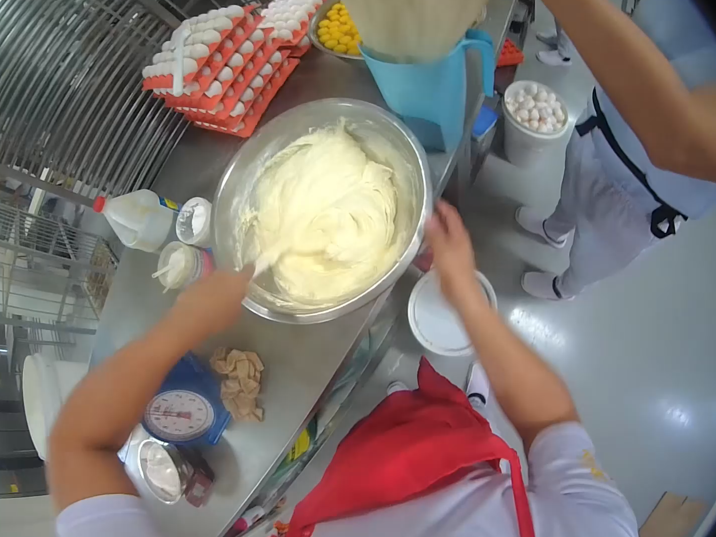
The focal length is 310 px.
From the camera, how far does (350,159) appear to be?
0.558 m

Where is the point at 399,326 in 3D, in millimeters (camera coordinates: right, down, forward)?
(179, 246, 1284)

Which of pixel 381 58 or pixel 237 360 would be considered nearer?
pixel 381 58

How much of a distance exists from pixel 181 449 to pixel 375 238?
73.5 cm

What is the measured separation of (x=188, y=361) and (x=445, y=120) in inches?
30.87

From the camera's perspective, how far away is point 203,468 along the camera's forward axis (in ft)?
1.948

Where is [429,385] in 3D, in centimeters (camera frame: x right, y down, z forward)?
(19.0, 29.5, 73.3)

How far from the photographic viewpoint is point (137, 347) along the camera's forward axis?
24.5 centimetres

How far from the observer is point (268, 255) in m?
0.495

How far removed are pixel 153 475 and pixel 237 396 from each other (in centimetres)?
37.3

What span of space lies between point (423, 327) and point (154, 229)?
88.3 cm

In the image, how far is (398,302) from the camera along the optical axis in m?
1.269

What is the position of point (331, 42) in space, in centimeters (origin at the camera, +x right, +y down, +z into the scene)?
(-3.9, -53.4, 57.6)

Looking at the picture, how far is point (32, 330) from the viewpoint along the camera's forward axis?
2.240 meters

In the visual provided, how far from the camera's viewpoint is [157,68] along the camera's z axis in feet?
1.821

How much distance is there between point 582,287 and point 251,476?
106.5 centimetres

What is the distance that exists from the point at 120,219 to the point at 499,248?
1.699 metres

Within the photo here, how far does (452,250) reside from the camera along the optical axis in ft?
1.212

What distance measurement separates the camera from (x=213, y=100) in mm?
608
